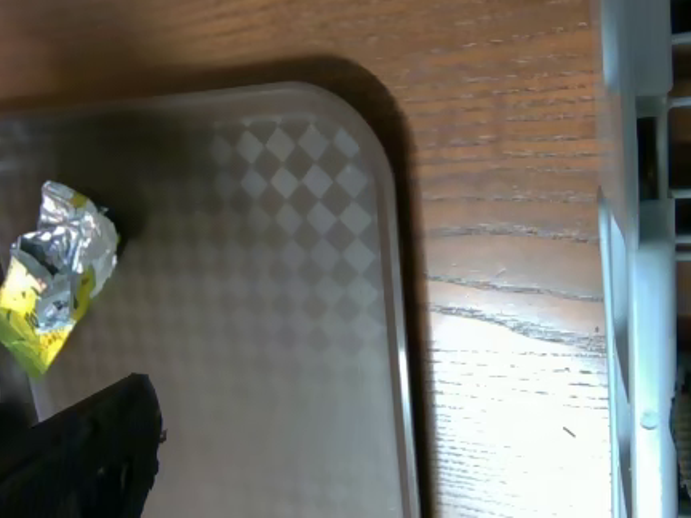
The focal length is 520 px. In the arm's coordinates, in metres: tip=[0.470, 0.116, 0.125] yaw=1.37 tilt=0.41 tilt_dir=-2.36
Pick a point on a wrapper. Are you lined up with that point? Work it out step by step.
Wrapper: pixel (63, 261)
Where the gripper would land: (516, 250)
Error right in the image ≈ -0.237 m
Error up in the image ≈ -0.022 m
Image right, in the arm's axes = (cos(yaw), sin(yaw)) = (cos(1.37), sin(1.37)) = (0.199, 0.980)
Image up, in the arm's axes = (-sin(yaw), cos(yaw)) = (-0.980, 0.199)
Move = error right × image right + error up × image up = -0.237 × (0.199, 0.980) + (-0.022) × (-0.980, 0.199) = (-0.026, -0.237) m
New position = tip + move = (0.470, 0.116) + (-0.026, -0.237) = (0.444, -0.121) m
Length of the move = √((-0.026)² + (-0.237)²) = 0.238 m
Lined up (within 0.02 m)? 0.238 ≥ 0.02, so no
